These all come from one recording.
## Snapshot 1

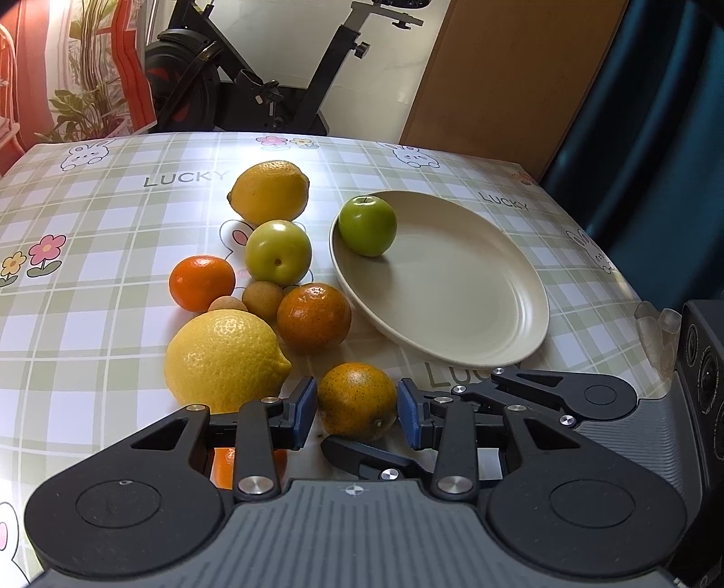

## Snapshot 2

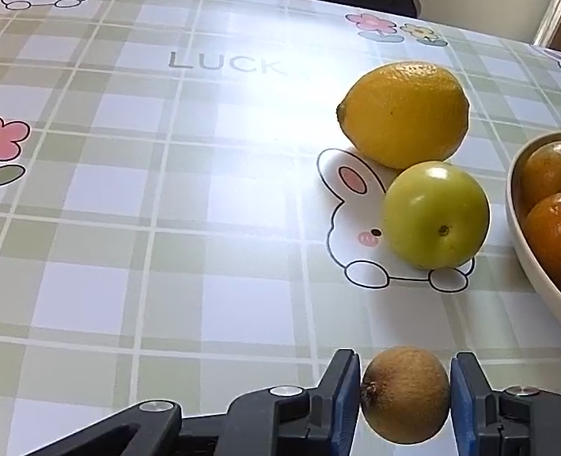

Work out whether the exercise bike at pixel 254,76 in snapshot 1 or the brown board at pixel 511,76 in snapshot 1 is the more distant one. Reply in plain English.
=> The exercise bike is further away.
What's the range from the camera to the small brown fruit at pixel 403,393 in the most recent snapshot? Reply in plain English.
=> Close to 13.2 centimetres.
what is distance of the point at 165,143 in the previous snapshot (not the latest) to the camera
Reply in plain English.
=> The camera is 33.6 centimetres from the point at 165,143 in the previous snapshot (not the latest).
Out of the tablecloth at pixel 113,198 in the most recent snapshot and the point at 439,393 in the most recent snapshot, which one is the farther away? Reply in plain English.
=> Looks like the tablecloth at pixel 113,198 in the most recent snapshot.
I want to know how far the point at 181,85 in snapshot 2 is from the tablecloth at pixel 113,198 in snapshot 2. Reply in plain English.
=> About 9.9 centimetres.
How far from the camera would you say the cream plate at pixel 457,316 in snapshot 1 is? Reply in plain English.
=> I'd say 25.3 centimetres.
